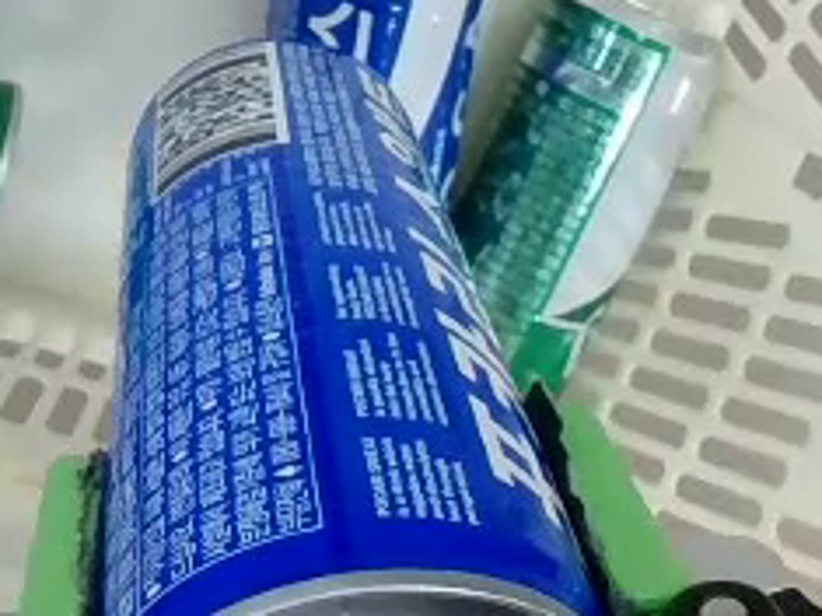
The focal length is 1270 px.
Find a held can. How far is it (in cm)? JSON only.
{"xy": [337, 390], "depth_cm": 12.8}
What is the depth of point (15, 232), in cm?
33.5
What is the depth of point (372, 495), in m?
0.113
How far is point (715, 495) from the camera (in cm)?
29.6
